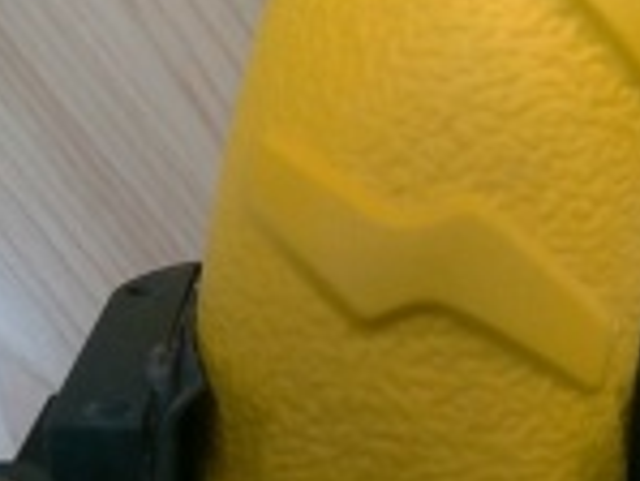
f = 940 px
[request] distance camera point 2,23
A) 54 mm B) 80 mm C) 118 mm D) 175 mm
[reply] D) 175 mm
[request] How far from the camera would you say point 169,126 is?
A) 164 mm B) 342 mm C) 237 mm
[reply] A) 164 mm
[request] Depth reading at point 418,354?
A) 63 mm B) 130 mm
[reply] A) 63 mm
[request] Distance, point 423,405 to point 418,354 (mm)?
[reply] 4 mm
